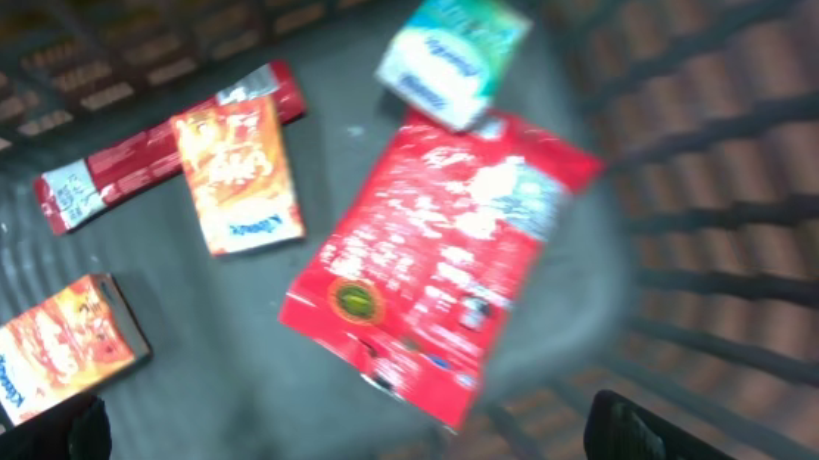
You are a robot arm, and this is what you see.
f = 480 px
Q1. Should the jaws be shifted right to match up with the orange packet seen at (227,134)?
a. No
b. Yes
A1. a

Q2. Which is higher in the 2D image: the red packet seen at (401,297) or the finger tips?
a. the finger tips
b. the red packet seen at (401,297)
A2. b

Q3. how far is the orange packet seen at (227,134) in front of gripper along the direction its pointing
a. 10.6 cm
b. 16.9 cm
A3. b

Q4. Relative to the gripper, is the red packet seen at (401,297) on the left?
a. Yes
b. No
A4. b

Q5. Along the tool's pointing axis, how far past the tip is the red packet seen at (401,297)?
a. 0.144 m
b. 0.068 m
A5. a

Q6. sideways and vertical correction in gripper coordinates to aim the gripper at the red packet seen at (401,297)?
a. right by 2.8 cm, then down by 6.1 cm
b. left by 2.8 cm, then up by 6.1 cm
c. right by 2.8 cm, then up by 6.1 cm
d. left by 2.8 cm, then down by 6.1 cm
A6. a

